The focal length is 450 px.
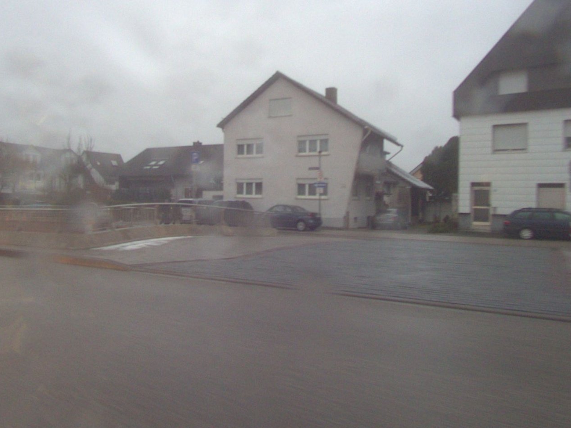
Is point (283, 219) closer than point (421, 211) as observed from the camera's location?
Yes

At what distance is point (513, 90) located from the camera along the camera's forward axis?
82.1 feet

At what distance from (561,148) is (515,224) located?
4881 mm

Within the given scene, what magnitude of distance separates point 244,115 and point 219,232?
17.1 meters

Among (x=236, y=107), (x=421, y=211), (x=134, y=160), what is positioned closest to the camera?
(x=236, y=107)

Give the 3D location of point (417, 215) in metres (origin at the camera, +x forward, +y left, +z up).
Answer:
(46.21, -12.92, -0.04)

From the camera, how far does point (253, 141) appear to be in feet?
103

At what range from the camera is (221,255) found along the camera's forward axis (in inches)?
408

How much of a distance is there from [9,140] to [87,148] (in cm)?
3151

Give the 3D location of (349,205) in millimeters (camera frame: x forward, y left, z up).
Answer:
(29171, -4027, 576)

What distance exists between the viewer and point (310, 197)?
97.4ft

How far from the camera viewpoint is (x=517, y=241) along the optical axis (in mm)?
22047

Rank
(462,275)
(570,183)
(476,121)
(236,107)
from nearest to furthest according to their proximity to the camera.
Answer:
(462,275) < (570,183) < (476,121) < (236,107)

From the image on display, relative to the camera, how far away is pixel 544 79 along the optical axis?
24.2 meters

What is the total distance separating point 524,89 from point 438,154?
30733 millimetres

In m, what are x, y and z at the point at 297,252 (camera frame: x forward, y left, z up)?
(10.75, -0.27, -0.86)

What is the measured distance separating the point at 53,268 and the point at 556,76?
25.0 metres

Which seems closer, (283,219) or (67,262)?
(67,262)

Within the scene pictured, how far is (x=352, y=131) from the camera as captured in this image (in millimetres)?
28261

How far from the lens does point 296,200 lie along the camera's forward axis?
30061 mm

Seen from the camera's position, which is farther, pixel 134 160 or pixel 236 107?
pixel 134 160

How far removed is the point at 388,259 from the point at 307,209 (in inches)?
626

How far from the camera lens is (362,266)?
873 cm
